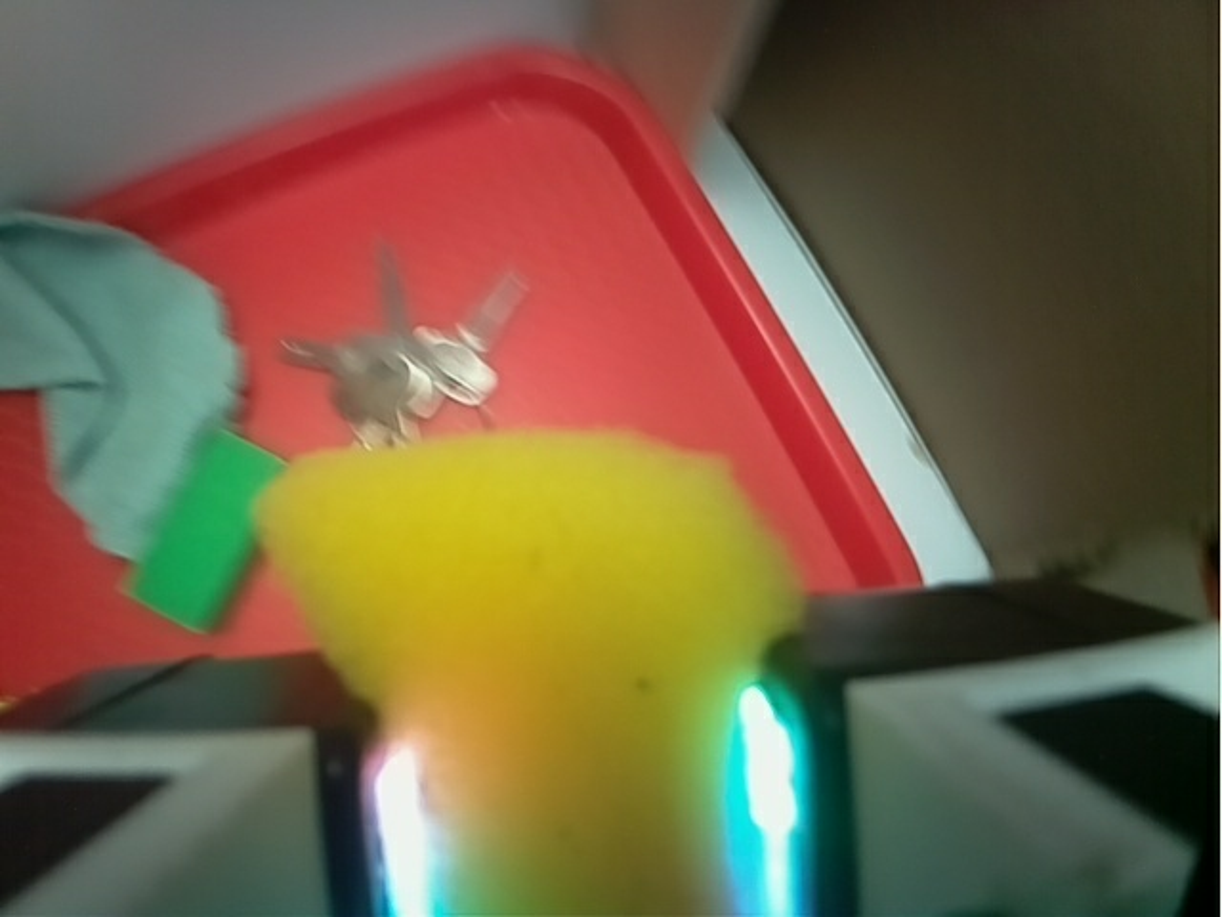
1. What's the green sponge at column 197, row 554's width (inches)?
1.4 inches
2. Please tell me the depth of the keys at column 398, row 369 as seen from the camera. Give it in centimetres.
23.2 centimetres
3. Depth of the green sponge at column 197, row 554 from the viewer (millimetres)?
201 millimetres
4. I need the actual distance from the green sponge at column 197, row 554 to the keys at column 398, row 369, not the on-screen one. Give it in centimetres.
9.2 centimetres
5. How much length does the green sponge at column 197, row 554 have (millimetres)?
62 millimetres
